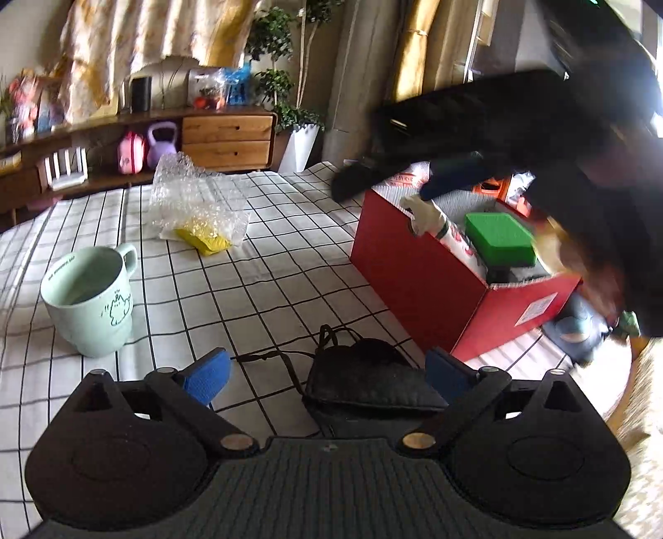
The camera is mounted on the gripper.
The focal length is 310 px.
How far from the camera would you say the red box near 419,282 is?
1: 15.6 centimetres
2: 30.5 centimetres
2
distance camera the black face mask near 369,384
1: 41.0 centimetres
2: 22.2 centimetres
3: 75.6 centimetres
2
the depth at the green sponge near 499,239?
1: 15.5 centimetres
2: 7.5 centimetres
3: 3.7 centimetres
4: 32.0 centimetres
4
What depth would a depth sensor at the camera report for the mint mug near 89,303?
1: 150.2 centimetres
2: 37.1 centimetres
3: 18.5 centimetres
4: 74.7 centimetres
3
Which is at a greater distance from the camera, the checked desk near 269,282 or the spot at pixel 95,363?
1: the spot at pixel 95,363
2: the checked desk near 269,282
2
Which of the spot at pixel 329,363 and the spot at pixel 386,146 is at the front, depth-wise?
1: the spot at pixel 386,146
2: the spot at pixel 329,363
1
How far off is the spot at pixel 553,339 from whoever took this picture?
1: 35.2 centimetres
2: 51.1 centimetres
1
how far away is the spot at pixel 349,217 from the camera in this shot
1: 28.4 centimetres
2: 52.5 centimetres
2
